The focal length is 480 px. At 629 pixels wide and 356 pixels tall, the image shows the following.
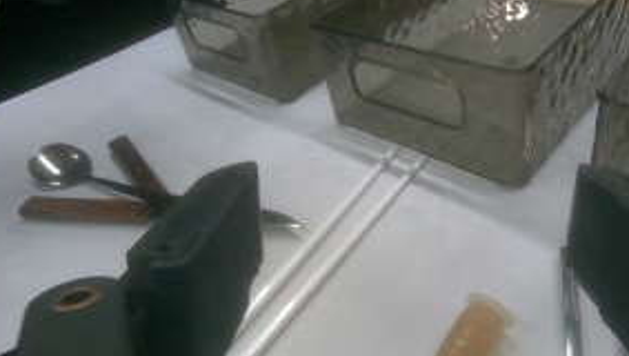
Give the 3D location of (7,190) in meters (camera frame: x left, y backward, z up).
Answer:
(0.225, -0.387, -0.008)

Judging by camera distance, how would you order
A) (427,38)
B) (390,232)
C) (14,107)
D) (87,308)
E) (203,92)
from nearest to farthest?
(87,308), (390,232), (427,38), (203,92), (14,107)

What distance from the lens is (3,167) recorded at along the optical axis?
41.4 cm

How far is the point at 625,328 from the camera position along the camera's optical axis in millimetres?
81

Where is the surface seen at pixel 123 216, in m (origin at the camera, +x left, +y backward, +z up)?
(0.117, -0.316, -0.024)

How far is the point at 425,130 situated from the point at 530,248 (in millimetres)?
93

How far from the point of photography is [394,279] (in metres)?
0.238

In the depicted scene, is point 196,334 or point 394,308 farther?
point 394,308

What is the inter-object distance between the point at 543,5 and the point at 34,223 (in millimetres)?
451

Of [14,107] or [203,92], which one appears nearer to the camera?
[203,92]

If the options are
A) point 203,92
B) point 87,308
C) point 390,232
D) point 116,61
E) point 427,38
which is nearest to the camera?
point 87,308

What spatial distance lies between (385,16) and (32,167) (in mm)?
283

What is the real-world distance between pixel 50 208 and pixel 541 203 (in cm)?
30.9

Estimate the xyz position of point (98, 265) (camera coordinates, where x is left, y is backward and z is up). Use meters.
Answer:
(0.123, -0.298, -0.051)

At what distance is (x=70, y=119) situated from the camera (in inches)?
17.99

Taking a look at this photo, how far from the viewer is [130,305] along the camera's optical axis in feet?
0.231

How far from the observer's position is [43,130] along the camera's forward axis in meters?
0.453

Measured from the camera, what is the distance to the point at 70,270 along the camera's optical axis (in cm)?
30.1

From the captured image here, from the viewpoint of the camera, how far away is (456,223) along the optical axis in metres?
0.255

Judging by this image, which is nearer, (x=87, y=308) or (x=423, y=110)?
(x=87, y=308)

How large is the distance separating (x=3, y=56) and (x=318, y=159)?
24.97 inches

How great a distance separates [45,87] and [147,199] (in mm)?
283

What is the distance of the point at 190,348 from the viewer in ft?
0.232
